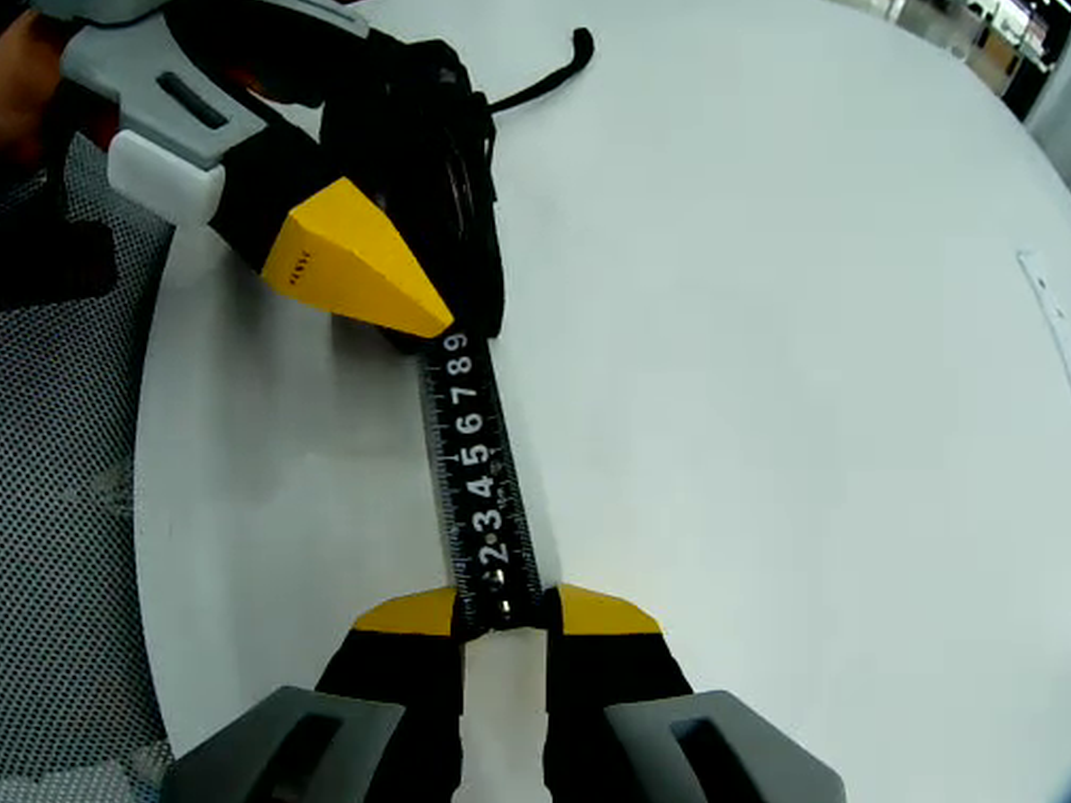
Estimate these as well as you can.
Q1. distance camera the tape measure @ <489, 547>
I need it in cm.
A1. 11.1 centimetres.

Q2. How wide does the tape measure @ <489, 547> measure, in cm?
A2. 2.1 centimetres.

